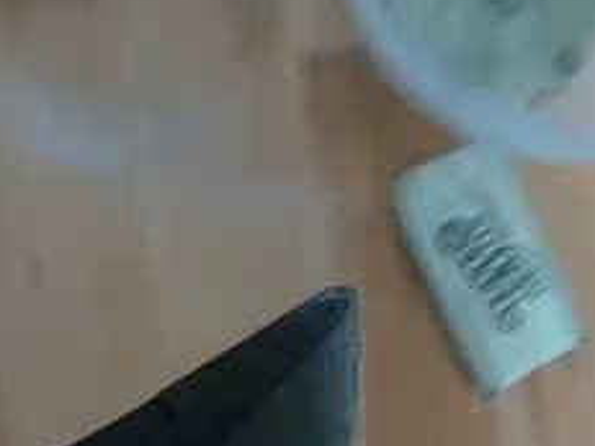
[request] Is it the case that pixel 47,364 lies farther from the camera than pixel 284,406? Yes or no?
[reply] Yes.
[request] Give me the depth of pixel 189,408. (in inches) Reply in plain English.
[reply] Along the camera's viewing axis, pixel 189,408 is 3.1 in out.
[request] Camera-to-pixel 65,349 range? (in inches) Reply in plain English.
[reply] The distance from the camera to pixel 65,349 comes out to 8.3 in.
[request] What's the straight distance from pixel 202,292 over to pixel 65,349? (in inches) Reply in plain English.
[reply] The straight-line distance between pixel 202,292 and pixel 65,349 is 1.3 in.
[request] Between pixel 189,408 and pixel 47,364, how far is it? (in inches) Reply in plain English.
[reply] Taking depth into account, pixel 47,364 and pixel 189,408 are 5.5 in apart.
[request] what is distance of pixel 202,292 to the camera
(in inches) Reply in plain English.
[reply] The z-distance from the camera to pixel 202,292 is 8.4 in.
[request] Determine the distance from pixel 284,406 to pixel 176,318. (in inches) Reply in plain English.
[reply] The straight-line distance between pixel 284,406 and pixel 176,318 is 5.3 in.
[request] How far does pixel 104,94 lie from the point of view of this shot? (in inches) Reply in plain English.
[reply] The range from the camera to pixel 104,94 is 8.5 in.
